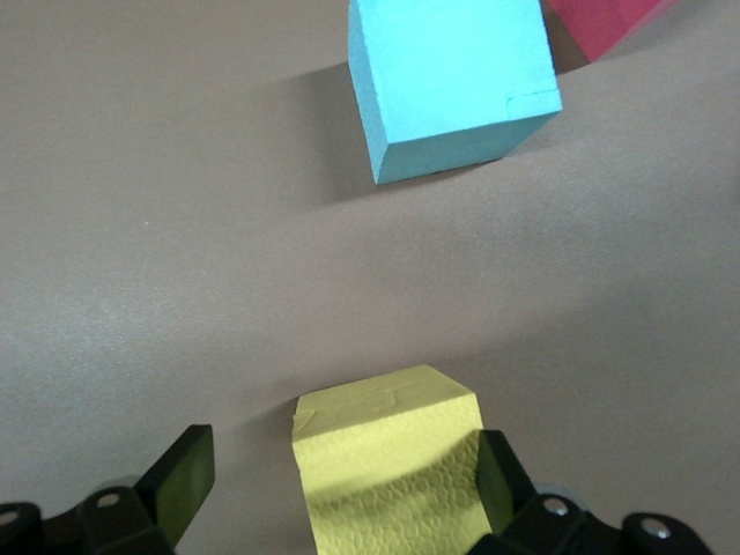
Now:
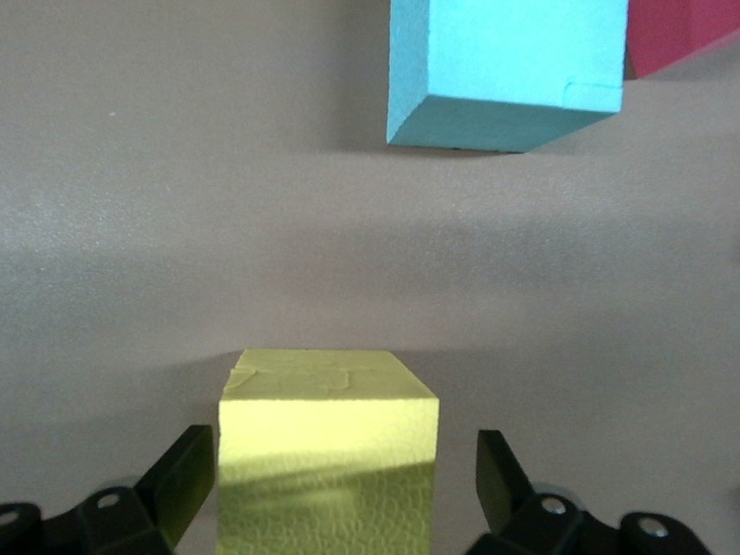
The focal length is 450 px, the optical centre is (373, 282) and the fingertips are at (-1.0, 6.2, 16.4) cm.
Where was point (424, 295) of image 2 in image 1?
[443, 307]
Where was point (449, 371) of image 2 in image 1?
[484, 371]
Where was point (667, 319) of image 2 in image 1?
[687, 274]
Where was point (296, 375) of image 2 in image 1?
[349, 405]
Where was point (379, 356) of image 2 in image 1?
[418, 371]
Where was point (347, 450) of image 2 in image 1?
[409, 457]
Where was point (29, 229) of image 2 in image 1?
[103, 332]
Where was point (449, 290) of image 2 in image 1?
[464, 298]
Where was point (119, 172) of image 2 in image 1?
[162, 268]
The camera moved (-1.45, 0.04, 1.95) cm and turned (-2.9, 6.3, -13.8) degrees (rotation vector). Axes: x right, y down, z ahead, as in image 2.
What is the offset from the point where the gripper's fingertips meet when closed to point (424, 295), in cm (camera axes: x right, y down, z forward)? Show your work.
Same point in image 1: (443, 307)
Lens distortion: small
Without the rotation = (443, 307) rotated by (2.9, -6.3, 13.8) degrees = (388, 294)
Disparity in x = 388 - 424 = -36 px
Pixels from centre = 388 - 373 = 15 px
Depth = (focal length * move right - pixels from centre * move ahead) / disparity = (450 * (-1.45) - 15 * 1.95) / (-36) = (-652.5 - 29.25) / (-36) = -681.75 / (-36) = 18.9 cm
Right of the camera = (x - centre x) * depth / focal length = (424 - 373) * 18.9 / 450 = 2.1 cm
Down from the camera = (y - centre y) * depth / focal length = (295 - 282) * 18.9 / 450 = 0.5 cm
From the fingertips = (right, down, depth) - fingertips = (2.1, 0.5, 18.9) - (-1.0, 6.2, 16.4) = (3.1, -5.7, 2.5) cm
Between the fingers? no
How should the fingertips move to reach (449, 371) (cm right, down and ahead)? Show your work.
Same point in image 1: (484, 371)
Lens distortion: small
Without the rotation = (484, 371) rotated by (2.9, -6.3, 13.8) degrees = (411, 364)
Disparity in x = 411 - 449 = -38 px
Pixels from centre = 411 - 373 = 38 px
Depth = (focal length * move right - pixels from centre * move ahead) / disparity = (450 * (-1.45) - 38 * 1.95) / (-38) = (-652.5 - 74.1) / (-38) = -726.6 / (-38) = 19.1 cm
Right of the camera = (x - centre x) * depth / focal length = (449 - 373) * 19.1 / 450 = 3.2 cm
Down from the camera = (y - centre y) * depth / focal length = (371 - 282) * 19.1 / 450 = 3.8 cm
From the fingertips = (right, down, depth) - fingertips = (3.2, 3.8, 19.1) - (-1.0, 6.2, 16.4) = (4.2, -2.4, 2.7) cm
Between the fingers? no
